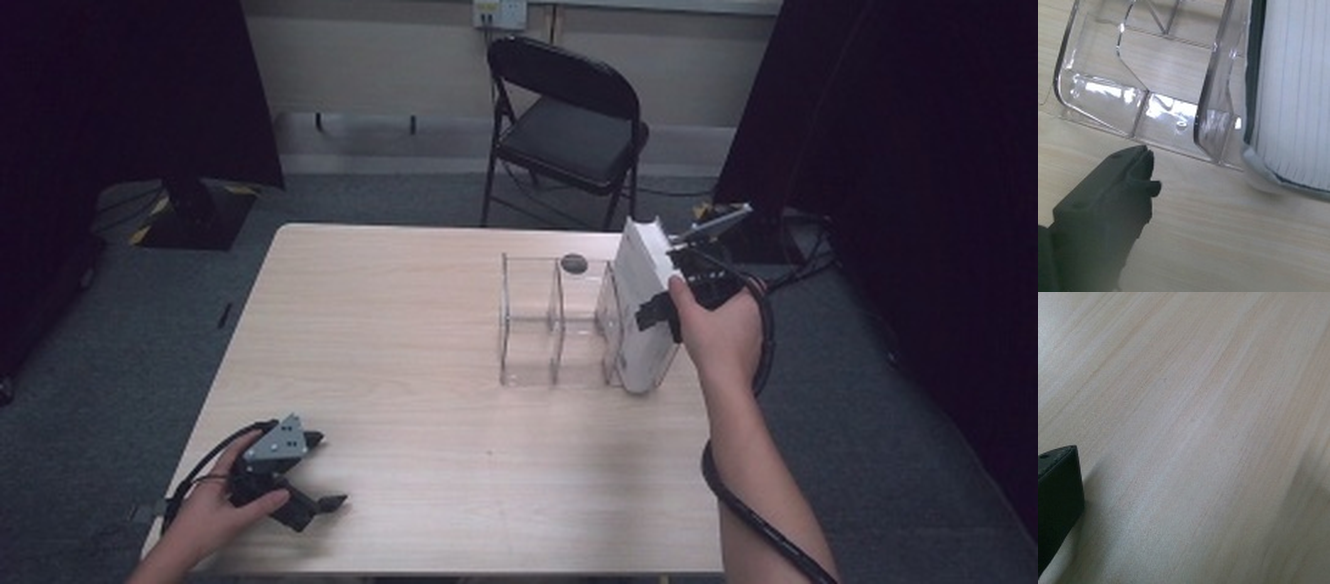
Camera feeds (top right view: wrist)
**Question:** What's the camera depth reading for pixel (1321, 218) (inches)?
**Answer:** Around 10.0 inches.

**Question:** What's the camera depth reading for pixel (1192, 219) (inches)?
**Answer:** Around 11.0 inches.

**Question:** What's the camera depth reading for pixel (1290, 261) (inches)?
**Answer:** Around 10.1 inches.

